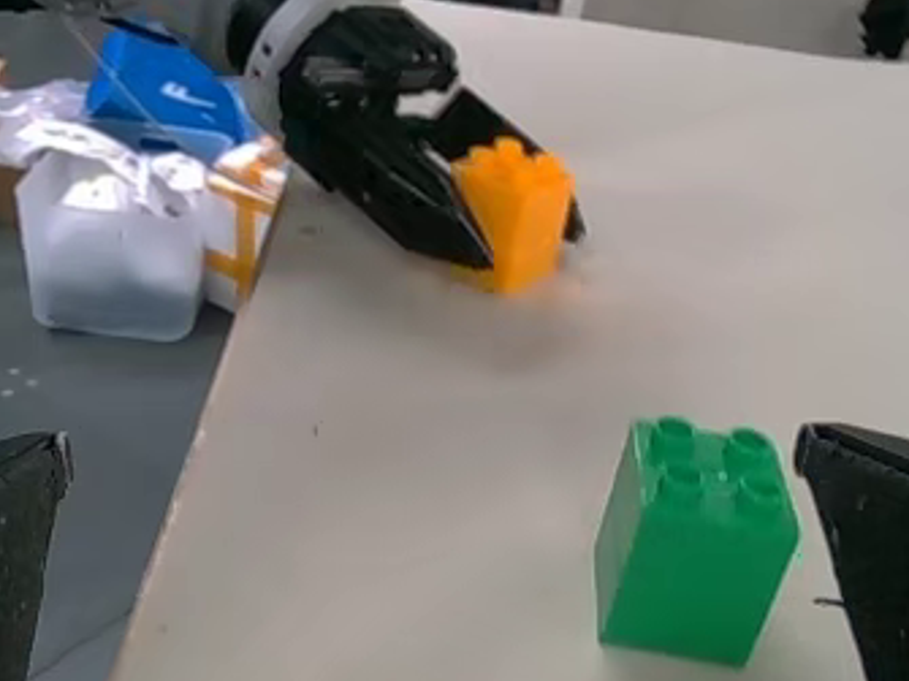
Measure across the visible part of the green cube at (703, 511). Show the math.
Physical span ≈ 4.8 cm
Endpoints: (676, 657), (718, 433)
Span in the image = √((718 - 676)² + (657 - 433)²) = 228 px
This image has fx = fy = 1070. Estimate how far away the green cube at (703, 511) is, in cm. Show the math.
Depth = focal length × physical span / span in the image = 1070 × 4.8 / 228 = 22.5 cm
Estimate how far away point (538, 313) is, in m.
0.353
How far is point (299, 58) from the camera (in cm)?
35.9
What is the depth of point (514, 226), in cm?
34.2
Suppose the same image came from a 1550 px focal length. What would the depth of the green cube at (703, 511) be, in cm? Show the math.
Depth = focal length × physical span / span in the image = 1550 × 4.8 / 228 = 32.6 cm
